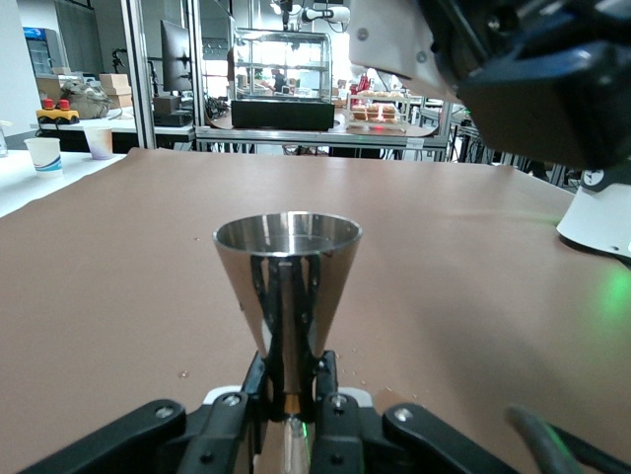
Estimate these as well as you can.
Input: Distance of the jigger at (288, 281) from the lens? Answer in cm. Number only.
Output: 10.2
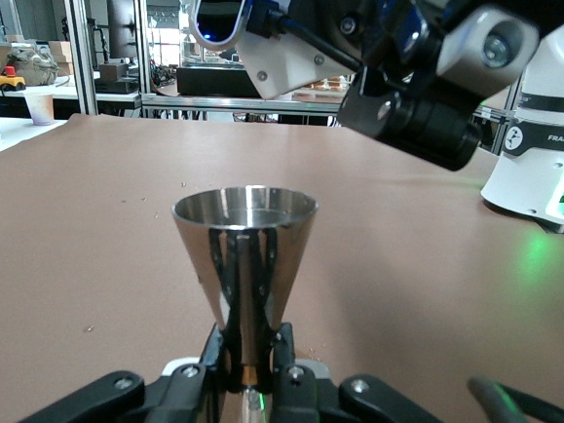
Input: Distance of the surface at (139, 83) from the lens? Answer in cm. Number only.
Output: 173.9
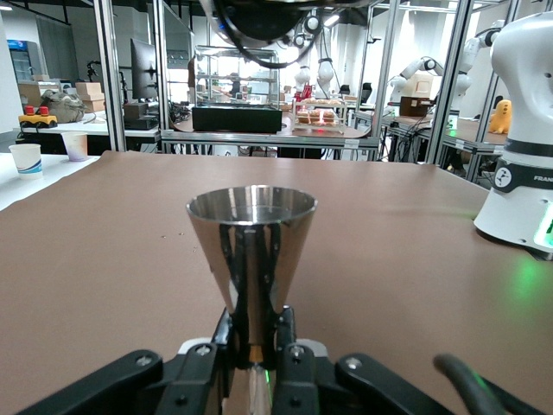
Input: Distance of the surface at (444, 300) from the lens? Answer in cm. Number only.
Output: 44.5
